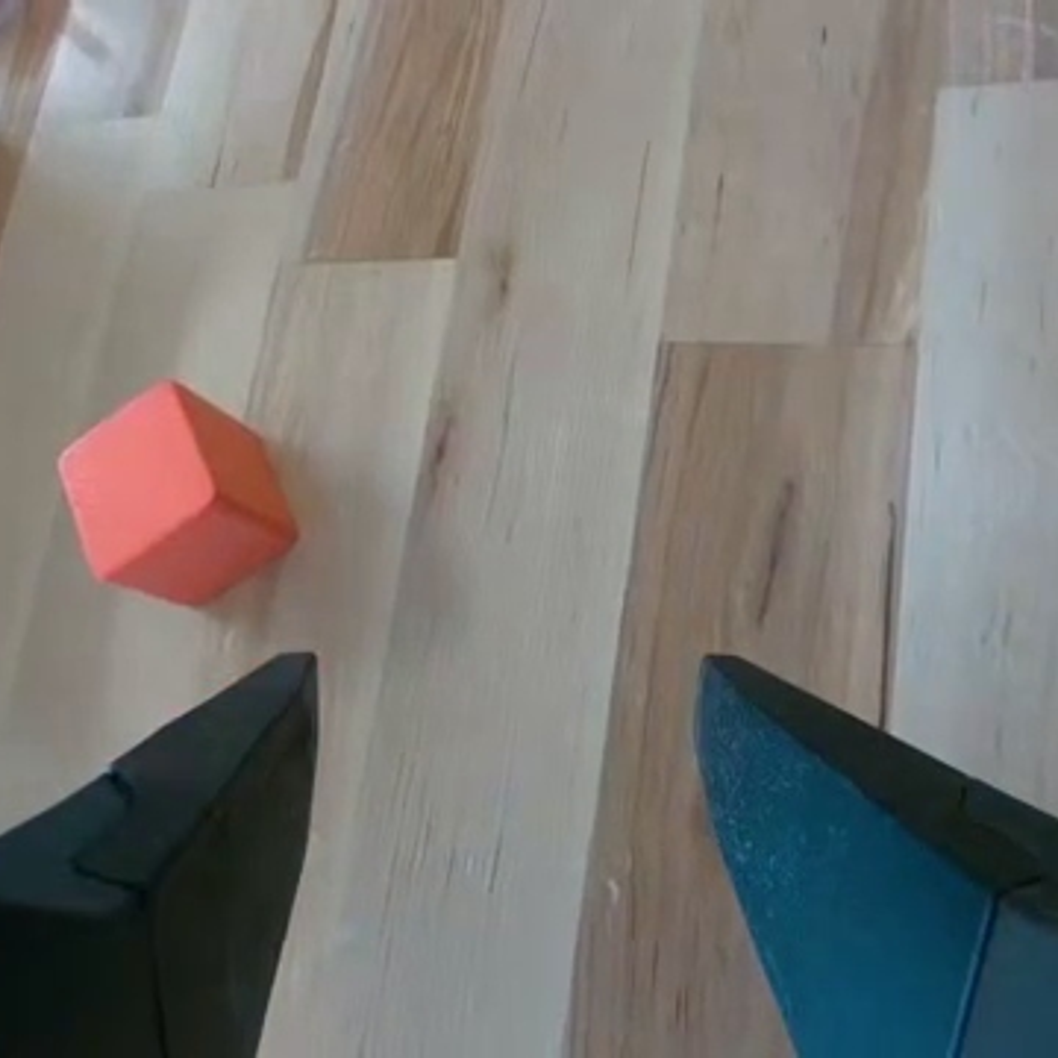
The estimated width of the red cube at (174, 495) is 0.043 m.
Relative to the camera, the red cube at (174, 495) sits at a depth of 0.174 m.
